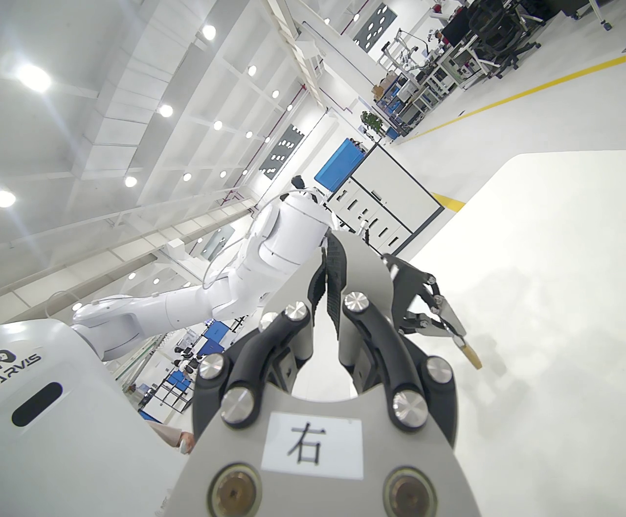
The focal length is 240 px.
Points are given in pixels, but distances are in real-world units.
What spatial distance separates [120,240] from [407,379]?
5.81 metres

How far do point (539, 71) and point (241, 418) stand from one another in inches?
156.85

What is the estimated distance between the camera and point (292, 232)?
312 mm

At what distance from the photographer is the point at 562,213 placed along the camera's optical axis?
313 mm

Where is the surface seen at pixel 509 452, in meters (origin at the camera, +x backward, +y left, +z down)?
(-0.201, -0.184, 0.195)

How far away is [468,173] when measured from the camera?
232.7cm

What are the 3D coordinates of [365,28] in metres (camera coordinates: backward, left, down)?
(-5.543, -1.211, -5.584)

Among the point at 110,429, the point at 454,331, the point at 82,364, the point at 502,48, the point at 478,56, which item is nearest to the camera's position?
the point at 454,331

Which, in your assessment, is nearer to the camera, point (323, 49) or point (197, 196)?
point (323, 49)

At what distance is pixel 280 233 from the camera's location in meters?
0.32

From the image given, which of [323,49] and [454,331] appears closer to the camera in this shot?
[454,331]

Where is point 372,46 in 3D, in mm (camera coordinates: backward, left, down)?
(-5659, -1412, -5172)

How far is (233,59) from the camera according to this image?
384.1 centimetres

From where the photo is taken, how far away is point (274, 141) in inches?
253.18

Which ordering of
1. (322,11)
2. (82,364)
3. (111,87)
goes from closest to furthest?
(82,364) → (111,87) → (322,11)

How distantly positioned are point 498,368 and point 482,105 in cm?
425.1

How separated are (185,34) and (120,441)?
4.16 m

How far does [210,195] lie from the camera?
6128mm

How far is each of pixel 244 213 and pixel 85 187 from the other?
3.76m

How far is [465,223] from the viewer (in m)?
0.50

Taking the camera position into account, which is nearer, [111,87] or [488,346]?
[488,346]

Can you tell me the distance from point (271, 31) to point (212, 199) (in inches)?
158.07

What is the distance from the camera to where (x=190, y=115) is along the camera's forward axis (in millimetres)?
3912
